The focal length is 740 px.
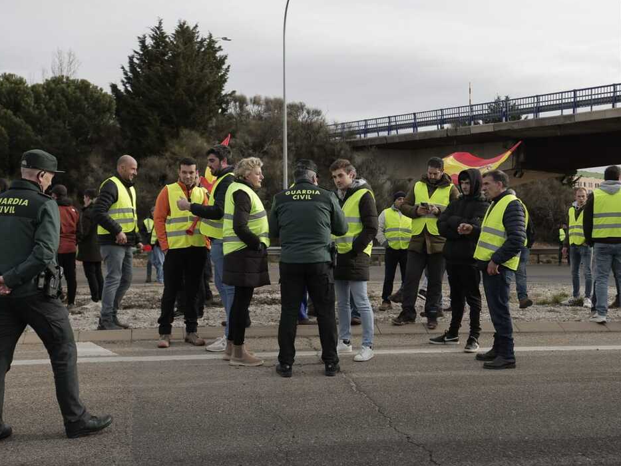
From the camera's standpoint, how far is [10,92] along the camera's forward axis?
4422 centimetres

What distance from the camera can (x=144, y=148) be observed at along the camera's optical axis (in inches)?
1593

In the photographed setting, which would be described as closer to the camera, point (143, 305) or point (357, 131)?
point (143, 305)

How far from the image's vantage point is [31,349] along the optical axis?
26.3 ft

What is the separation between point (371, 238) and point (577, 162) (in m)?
32.2

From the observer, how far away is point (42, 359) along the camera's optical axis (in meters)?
7.54

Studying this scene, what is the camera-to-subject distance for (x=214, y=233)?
803 centimetres

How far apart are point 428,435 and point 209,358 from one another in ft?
10.5

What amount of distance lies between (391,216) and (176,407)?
6.70 m

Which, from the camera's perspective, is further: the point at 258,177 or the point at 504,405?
the point at 258,177

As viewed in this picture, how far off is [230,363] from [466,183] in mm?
3105

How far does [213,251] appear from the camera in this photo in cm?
811

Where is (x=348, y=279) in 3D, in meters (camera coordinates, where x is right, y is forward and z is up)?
(0.39, 7.54, -0.48)

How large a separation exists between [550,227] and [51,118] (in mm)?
36346

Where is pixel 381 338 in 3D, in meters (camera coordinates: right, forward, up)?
(0.84, 8.83, -1.26)

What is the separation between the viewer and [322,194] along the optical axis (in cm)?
685

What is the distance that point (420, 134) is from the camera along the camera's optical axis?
39670 mm

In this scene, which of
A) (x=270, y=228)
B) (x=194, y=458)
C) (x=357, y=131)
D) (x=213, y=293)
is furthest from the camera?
(x=357, y=131)

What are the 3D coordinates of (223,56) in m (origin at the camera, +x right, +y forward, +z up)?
(-5.08, 43.01, 10.25)

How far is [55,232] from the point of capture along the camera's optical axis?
4.87m

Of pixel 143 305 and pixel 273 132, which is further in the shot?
pixel 273 132

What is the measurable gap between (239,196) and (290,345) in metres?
1.52

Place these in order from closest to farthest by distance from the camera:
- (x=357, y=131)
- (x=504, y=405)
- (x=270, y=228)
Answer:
1. (x=504, y=405)
2. (x=270, y=228)
3. (x=357, y=131)
